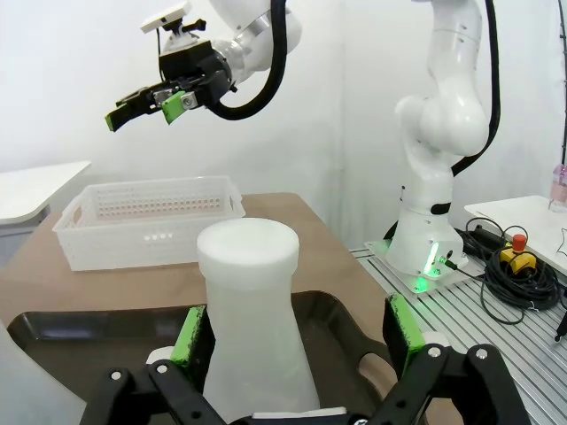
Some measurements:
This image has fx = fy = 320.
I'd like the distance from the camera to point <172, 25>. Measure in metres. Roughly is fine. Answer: Somewhere near 0.35 m.
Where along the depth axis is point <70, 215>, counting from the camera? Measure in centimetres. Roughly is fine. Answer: It's 41 cm away.
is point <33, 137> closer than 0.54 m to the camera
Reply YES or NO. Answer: NO
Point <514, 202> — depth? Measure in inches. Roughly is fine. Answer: Looks like 47 in.
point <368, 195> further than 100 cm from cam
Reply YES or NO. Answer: YES
